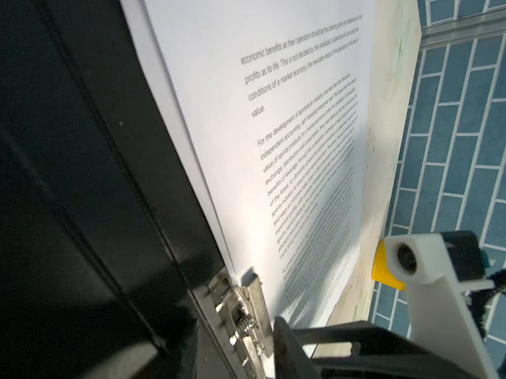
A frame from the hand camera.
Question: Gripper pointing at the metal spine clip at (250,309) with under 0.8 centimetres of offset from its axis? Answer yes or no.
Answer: No

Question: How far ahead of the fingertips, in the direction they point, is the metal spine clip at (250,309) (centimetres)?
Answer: Only counting the approach direction, the metal spine clip at (250,309) is forward of the fingertip plane by 2.0 centimetres.

